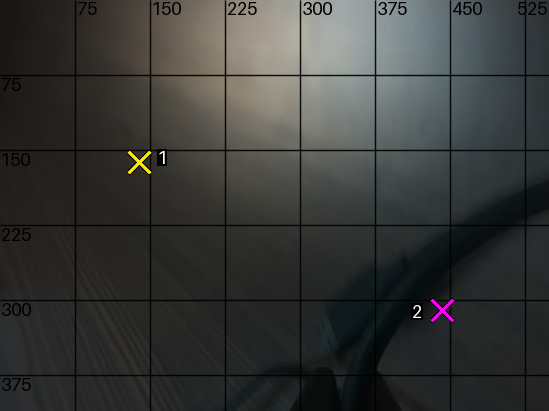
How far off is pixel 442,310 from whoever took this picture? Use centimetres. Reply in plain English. Approximately 14.3 centimeters.
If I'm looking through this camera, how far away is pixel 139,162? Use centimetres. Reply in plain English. Its depth is about 32.5 centimeters.
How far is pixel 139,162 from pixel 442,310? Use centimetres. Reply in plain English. Looks like 22.7 centimeters.
